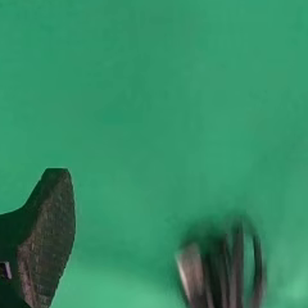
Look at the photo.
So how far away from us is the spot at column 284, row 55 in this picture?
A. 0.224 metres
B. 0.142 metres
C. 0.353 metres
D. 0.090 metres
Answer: A
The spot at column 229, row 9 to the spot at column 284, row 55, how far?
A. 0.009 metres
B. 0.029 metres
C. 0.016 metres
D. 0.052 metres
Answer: B
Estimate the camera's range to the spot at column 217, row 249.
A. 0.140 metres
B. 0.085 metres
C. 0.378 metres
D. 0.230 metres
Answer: D
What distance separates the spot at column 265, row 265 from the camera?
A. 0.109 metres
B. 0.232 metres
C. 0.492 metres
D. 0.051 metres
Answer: B
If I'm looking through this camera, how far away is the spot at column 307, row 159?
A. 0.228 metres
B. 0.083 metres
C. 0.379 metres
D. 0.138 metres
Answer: A
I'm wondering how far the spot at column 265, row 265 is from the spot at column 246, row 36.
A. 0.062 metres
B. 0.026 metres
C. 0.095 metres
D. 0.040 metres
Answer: C
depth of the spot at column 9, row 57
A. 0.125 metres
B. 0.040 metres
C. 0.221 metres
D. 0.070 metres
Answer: C
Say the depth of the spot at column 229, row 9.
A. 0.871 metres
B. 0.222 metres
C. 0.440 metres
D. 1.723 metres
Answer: B
